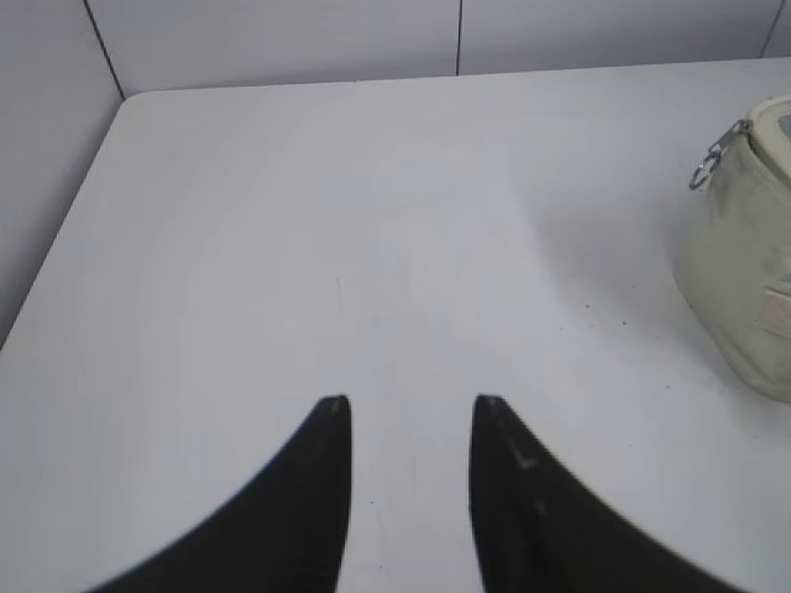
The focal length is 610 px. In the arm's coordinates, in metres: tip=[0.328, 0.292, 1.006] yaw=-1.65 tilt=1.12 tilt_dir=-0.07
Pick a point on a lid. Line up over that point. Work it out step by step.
Lid: at (770, 135)
Spot straight below the gripper: below the picture
Offset right in the picture ≈ 0.219 m
Offset up in the picture ≈ 0.261 m
Picture right, in the arm's axes = (cos(yaw), sin(yaw)) = (cos(-1.65), sin(-1.65)) = (-0.079, -0.997)
Picture up, in the arm's axes = (-sin(yaw), cos(yaw)) = (0.997, -0.079)
Move = offset right * picture right + offset up * picture up = 0.219 * (-0.079, -0.997) + 0.261 * (0.997, -0.079) = (0.243, -0.239) m
Goal = tip + move = (0.328, 0.292) + (0.243, -0.239) = (0.571, 0.053) m
Distance to move = sqrt(0.243^2 + (-0.239)^2) = 0.341 m
Lined up before moving (within 0.02 m)? 0.341 >= 0.02, so no
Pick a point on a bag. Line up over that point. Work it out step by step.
Bag: at (734, 264)
Spot straight below the gripper: below the picture
Offset right in the picture ≈ 0.211 m
Offset up in the picture ≈ 0.221 m
Picture right, in the arm's axes = (cos(yaw), sin(yaw)) = (cos(-1.65), sin(-1.65)) = (-0.079, -0.997)
Picture up, in the arm's axes = (-sin(yaw), cos(yaw)) = (0.997, -0.079)
Move = offset right * picture right + offset up * picture up = 0.211 * (-0.079, -0.997) + 0.221 * (0.997, -0.079) = (0.204, -0.228) m
Goal = tip + move = (0.328, 0.292) + (0.204, -0.228) = (0.532, 0.064) m
Distance to move = sqrt(0.204^2 + (-0.228)^2) = 0.306 m
Lined up before moving (within 0.02 m)? 0.306 >= 0.02, so no
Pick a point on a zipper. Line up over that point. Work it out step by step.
Zipper: at (743, 126)
Spot straight below the gripper: below the picture
Offset right in the picture ≈ 0.209 m
Offset up in the picture ≈ 0.273 m
Picture right, in the arm's axes = (cos(yaw), sin(yaw)) = (cos(-1.65), sin(-1.65)) = (-0.079, -0.997)
Picture up, in the arm's axes = (-sin(yaw), cos(yaw)) = (0.997, -0.079)
Move = offset right * picture right + offset up * picture up = 0.209 * (-0.079, -0.997) + 0.273 * (0.997, -0.079) = (0.256, -0.230) m
Goal = tip + move = (0.328, 0.292) + (0.256, -0.230) = (0.584, 0.062) m
Distance to move = sqrt(0.256^2 + (-0.230)^2) = 0.344 m
Lined up before moving (within 0.02 m)? 0.344 >= 0.02, so no
